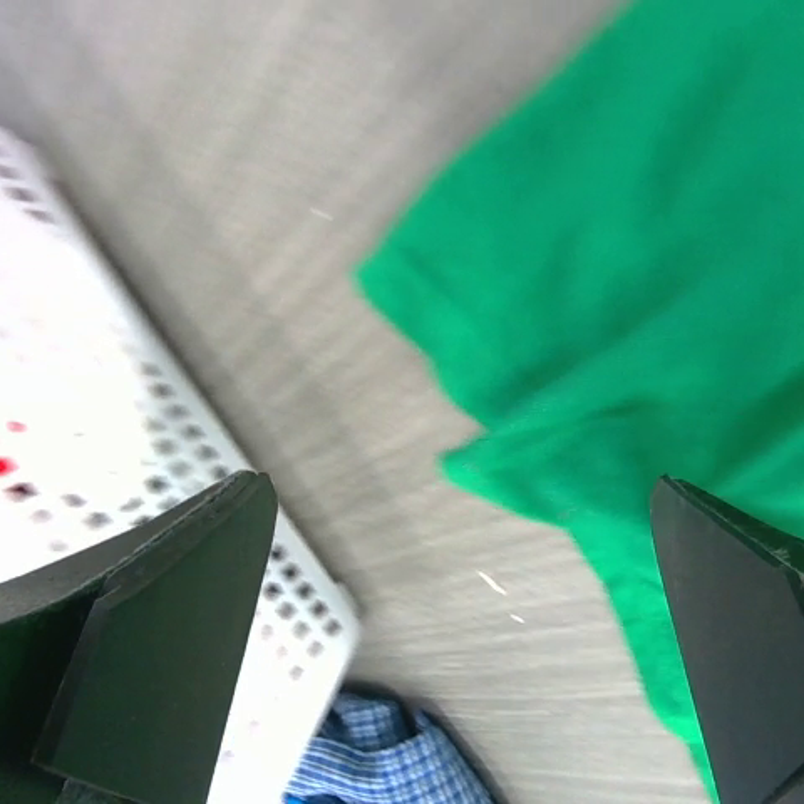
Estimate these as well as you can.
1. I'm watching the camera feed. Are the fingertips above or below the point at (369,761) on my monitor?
Above
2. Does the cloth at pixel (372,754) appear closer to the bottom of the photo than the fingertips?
Yes
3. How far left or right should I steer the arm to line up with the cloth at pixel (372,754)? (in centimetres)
Left 4.6 centimetres
